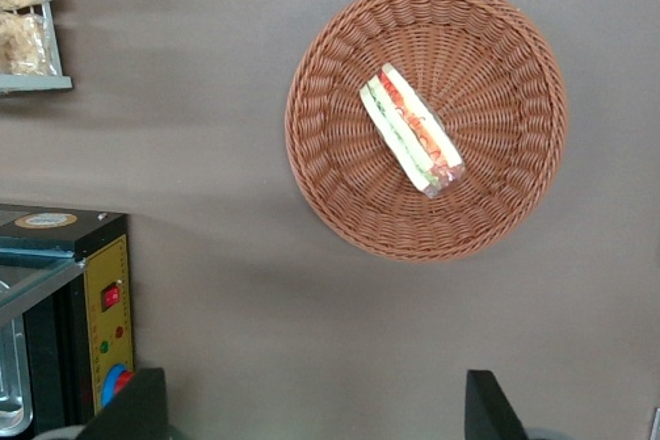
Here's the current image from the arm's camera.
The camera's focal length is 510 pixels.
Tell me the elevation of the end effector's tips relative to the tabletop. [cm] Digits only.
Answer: 45.1
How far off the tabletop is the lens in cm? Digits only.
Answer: 59.6
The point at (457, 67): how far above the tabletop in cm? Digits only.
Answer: 1.7
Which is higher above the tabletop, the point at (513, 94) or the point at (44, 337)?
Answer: point at (44, 337)
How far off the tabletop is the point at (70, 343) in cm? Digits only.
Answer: 12.5
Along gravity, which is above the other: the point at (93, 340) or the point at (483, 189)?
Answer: point at (93, 340)
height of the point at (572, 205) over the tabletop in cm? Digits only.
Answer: 0.0
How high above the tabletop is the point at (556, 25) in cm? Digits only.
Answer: 0.0
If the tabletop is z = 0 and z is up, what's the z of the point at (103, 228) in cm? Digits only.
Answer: 6.5
